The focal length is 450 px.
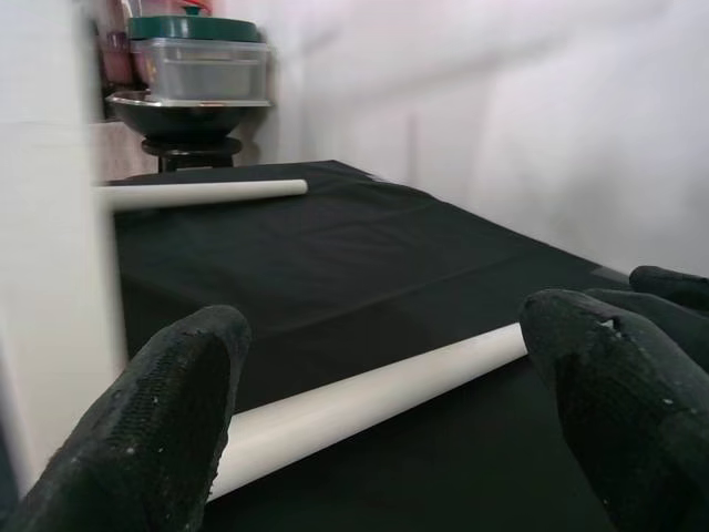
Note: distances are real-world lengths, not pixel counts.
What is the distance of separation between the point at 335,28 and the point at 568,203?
0.64 m

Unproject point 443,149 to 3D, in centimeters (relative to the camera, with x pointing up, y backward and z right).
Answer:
(21.3, -84.1, 15.2)

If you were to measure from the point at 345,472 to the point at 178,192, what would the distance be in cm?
51.8

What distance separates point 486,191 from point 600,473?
758mm

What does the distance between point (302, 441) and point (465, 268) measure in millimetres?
368

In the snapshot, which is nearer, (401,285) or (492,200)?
(401,285)

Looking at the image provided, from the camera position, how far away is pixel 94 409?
63mm

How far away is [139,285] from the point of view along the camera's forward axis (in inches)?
19.04

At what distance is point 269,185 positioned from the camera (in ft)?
2.55

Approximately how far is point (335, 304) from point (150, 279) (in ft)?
0.67

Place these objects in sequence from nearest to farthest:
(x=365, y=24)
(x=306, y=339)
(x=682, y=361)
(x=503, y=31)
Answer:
(x=682, y=361) → (x=306, y=339) → (x=503, y=31) → (x=365, y=24)

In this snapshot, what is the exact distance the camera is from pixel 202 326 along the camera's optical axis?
0.08m

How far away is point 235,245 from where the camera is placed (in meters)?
0.59

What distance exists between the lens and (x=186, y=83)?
1092 mm

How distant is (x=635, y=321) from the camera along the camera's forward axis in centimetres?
7.2

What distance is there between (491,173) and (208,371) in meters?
0.76

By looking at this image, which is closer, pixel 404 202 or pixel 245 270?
pixel 245 270

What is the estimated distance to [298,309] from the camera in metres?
0.47

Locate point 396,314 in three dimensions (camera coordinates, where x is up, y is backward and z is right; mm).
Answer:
(-51, -474, 36)

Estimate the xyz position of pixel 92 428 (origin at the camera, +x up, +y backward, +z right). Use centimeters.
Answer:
(-2.2, -6.0, -3.6)

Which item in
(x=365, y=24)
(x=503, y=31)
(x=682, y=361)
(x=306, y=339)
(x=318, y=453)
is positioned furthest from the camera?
(x=365, y=24)

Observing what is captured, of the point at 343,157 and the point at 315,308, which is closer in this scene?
the point at 315,308

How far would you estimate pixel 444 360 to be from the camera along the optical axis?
0.36 meters
